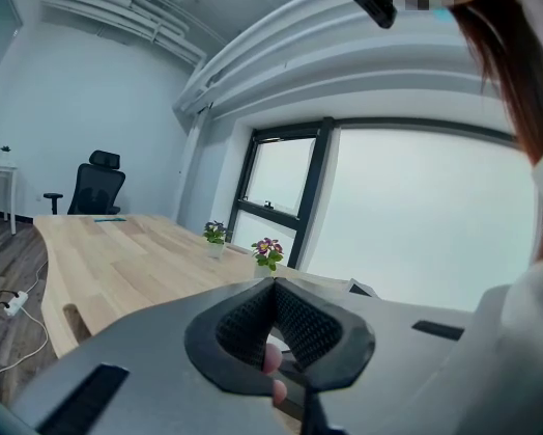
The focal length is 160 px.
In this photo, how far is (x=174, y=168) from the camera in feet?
6.640

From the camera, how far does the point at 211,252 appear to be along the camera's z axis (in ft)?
1.987

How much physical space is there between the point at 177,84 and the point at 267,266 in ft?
8.917

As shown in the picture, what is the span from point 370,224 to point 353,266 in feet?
1.019

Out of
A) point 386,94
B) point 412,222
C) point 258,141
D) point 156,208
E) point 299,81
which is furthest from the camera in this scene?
point 156,208

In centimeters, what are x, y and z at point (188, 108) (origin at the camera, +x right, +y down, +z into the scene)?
(-114.6, -147.0, 168.7)

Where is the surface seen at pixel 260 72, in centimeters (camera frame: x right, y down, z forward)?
(-8.0, -108.4, 89.1)

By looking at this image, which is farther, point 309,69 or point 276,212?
point 276,212

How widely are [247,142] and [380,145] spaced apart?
51.66 inches

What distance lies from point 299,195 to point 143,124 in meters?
2.221

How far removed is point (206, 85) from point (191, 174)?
1.294 m

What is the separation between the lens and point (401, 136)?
813 millimetres

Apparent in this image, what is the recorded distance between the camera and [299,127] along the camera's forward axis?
4.139 ft

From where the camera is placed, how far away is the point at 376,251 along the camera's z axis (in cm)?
92.8

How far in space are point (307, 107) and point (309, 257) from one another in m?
1.162

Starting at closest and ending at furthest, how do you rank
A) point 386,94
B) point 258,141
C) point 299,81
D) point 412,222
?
1. point 386,94
2. point 412,222
3. point 299,81
4. point 258,141

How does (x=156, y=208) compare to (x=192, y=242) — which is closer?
(x=192, y=242)

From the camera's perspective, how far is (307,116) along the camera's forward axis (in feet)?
3.711

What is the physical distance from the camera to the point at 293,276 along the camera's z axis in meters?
0.646

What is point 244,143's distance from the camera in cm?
159.1

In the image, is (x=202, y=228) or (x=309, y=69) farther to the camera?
(x=202, y=228)

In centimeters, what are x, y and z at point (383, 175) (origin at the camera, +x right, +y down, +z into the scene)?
(76.6, -26.9, 90.7)

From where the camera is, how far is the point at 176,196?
181.3 cm
